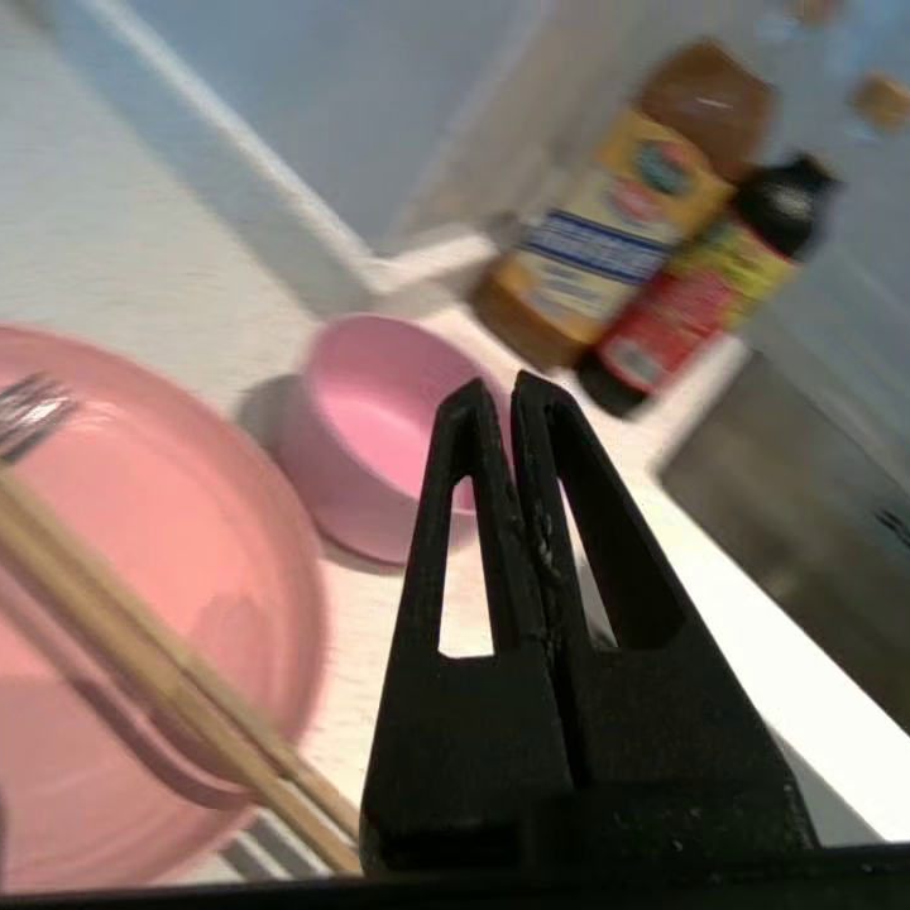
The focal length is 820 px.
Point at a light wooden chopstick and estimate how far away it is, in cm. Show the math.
Position in the image: (192, 699)
Endpoints: (63, 610), (107, 565)
Span in the image = sqrt((107 - 63)**2 + (610 - 565)**2) = 63 px
True span ~ 1.8 cm
Depth = focal length * true span / span in the image = 820 * 1.8 / 63 = 23.4 cm
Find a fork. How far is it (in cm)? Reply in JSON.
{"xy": [13, 418], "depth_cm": 28.5}
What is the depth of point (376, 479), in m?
0.31
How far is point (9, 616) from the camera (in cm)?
24.8
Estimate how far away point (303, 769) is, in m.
0.24
